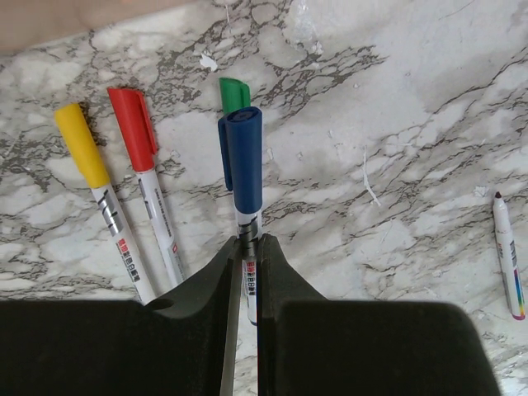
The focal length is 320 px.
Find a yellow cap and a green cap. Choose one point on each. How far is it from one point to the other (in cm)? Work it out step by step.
Yellow cap: at (70, 120), depth ≈ 15.0 cm
Green cap: at (233, 90), depth ≈ 15.8 cm
Offset in the image plane ≈ 7.7 cm
Depth offset = 15.8 - 15.0 = 0.8 cm
Total distance = sqrt(offset in the image plane^2 + depth offset^2) = sqrt(7.7^2 + 0.8^2) = 7.7 cm
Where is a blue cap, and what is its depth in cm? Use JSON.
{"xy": [241, 127], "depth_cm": 9.8}
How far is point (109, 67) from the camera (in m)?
0.153
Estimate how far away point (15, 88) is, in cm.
15.0
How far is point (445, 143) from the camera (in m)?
0.197
